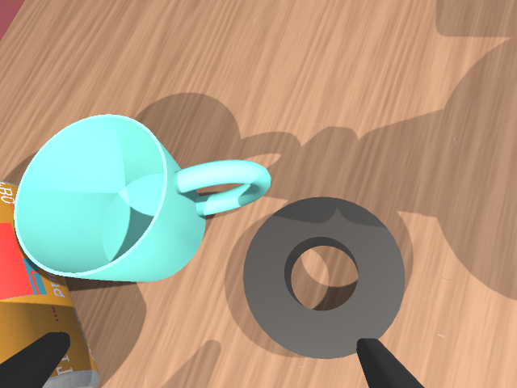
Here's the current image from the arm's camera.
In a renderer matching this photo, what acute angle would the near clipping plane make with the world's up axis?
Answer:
66 deg
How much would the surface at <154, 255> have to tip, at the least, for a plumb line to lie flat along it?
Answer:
5 deg
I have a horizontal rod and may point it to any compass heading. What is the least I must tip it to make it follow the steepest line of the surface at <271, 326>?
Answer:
0 deg
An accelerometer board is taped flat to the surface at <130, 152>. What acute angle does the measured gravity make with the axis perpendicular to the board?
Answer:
84 deg
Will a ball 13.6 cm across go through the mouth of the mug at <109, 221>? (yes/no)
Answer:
no
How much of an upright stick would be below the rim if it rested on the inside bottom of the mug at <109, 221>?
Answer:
5.5 cm
